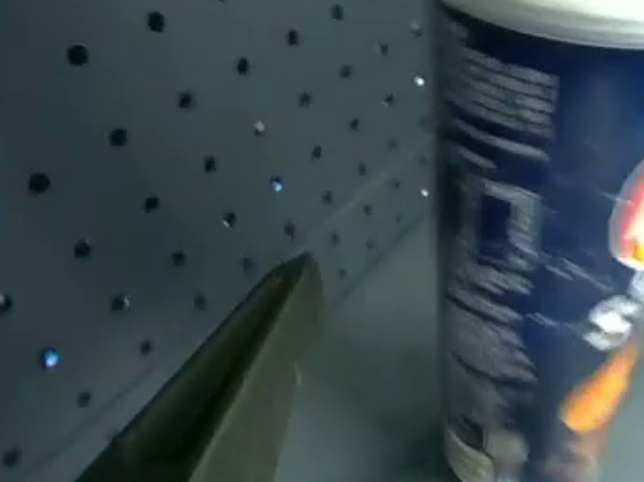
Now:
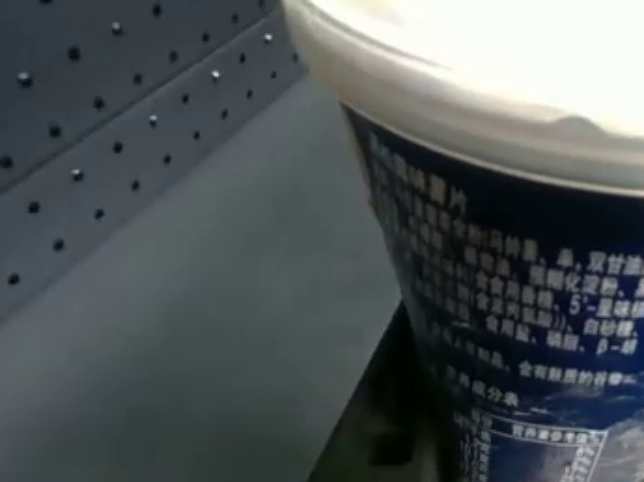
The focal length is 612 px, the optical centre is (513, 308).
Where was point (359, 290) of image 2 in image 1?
hidden
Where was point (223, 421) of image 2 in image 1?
out of view
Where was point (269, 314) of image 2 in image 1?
hidden
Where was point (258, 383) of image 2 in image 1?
out of view
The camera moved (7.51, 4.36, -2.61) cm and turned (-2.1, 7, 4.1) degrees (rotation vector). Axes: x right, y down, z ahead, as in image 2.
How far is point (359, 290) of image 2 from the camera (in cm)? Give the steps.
Same point in image 1: hidden, so can't triangulate
Depth by eye ~ 31.8 cm
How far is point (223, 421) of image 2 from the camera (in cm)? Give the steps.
Same point in image 1: out of view, so can't triangulate
Depth by eye ~ 26.5 cm
